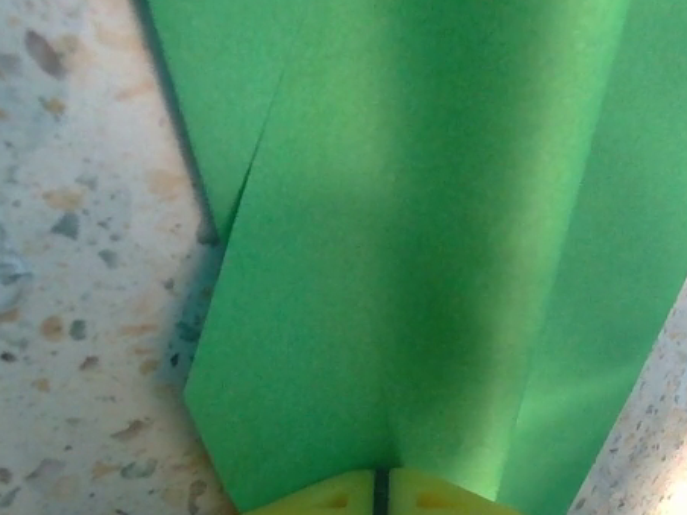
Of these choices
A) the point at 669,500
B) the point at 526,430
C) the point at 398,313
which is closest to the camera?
the point at 398,313

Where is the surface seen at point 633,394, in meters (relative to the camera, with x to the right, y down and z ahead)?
(0.070, 0.033, 0.138)

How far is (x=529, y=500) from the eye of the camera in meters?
0.122

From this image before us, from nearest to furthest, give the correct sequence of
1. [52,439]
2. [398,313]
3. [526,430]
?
[52,439], [398,313], [526,430]

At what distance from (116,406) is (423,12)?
56mm

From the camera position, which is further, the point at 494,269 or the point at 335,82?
the point at 494,269

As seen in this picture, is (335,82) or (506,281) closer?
(335,82)

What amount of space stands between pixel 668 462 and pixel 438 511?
12.8cm

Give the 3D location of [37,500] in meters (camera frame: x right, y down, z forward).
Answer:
(-0.032, 0.026, 0.062)

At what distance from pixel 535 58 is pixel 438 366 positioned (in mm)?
46

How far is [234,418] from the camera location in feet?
0.238

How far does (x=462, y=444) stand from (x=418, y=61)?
0.199ft

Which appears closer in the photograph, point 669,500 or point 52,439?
point 52,439

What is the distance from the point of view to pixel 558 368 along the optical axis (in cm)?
11.4

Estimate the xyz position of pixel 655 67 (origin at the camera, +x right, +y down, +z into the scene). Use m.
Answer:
(0.055, -0.034, 0.103)

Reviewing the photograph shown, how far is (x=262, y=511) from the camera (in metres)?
0.074

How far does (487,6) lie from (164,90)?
41mm

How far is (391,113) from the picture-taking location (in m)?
0.072

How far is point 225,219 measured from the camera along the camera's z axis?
6.4 centimetres

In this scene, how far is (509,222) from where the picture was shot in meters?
0.089

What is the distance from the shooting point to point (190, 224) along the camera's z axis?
63 millimetres

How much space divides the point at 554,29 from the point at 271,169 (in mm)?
45

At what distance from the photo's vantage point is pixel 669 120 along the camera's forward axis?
11.0 centimetres
